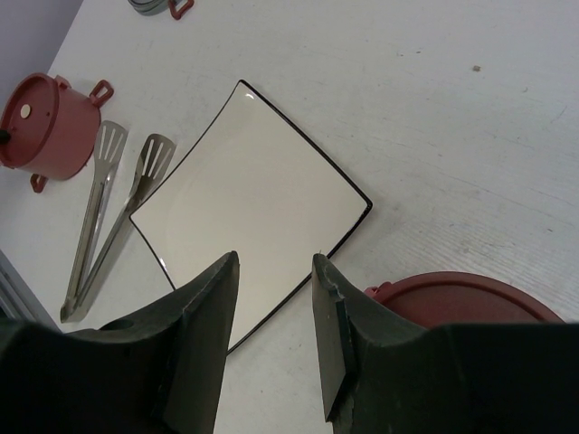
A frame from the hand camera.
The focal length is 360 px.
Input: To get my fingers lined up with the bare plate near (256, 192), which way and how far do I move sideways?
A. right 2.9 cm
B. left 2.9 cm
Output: B
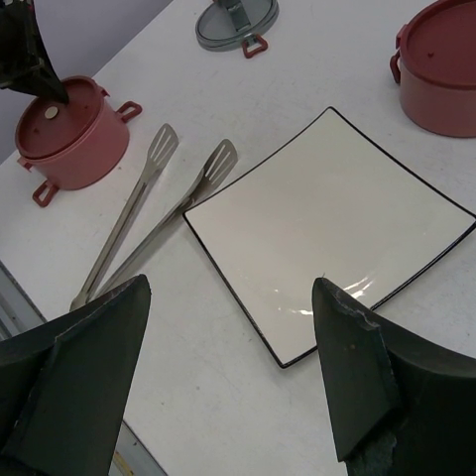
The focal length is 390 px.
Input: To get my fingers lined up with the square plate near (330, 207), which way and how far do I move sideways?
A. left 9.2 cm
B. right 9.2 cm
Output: B
